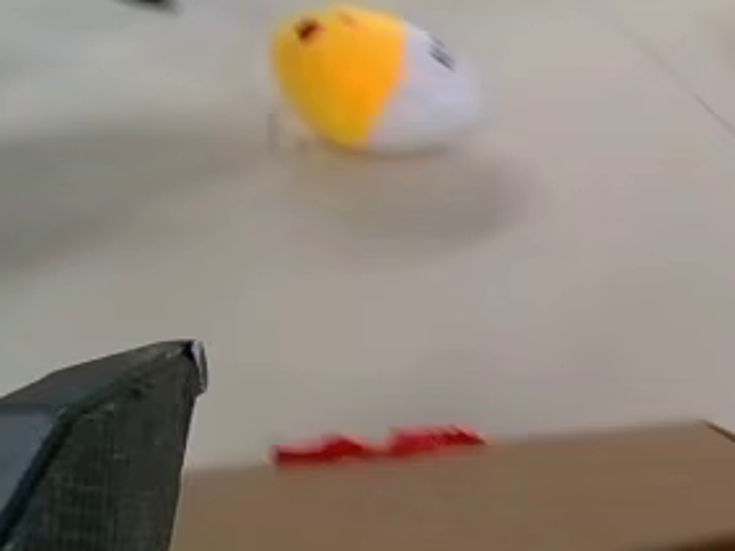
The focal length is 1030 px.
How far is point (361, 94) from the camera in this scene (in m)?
0.438

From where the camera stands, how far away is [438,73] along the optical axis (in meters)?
0.447

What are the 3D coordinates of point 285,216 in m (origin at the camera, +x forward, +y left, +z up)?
(0.427, 0.033, 0.024)

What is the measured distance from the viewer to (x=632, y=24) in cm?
65.5

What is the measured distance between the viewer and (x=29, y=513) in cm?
6.9

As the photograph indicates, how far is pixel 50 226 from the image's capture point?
408mm

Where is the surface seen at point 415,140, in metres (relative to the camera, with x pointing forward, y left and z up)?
(0.464, -0.021, 0.061)

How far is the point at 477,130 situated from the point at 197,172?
14.1cm

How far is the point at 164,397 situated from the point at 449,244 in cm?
32.7

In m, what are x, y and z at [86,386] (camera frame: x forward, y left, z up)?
(0.086, 0.023, -0.009)

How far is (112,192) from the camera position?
431 mm

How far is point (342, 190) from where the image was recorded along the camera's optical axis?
0.446m

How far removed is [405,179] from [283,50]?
0.075 m

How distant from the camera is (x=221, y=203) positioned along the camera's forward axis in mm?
430

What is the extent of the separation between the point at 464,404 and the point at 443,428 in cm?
1.5

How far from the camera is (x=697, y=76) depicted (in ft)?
1.958
